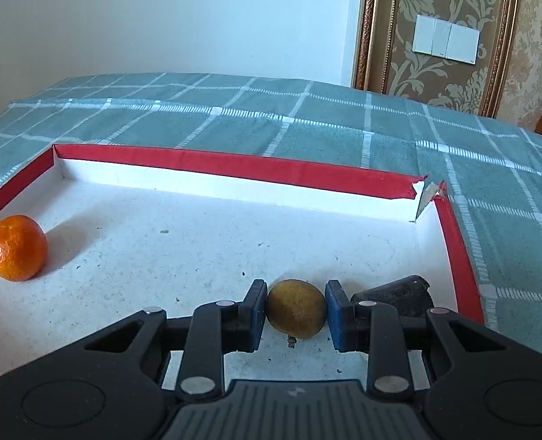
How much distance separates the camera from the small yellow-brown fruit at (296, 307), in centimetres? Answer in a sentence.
The small yellow-brown fruit at (296, 307) is at a depth of 12.9 centimetres.
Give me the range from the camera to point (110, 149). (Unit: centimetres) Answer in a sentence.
The camera sees point (110, 149) at a depth of 24.4 centimetres.
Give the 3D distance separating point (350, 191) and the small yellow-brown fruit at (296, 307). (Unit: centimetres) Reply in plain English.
Straight-line distance, point (350, 191) to the small yellow-brown fruit at (296, 307): 11.6 centimetres.
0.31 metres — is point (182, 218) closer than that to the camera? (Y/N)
Y
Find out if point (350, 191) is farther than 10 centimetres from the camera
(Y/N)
Y
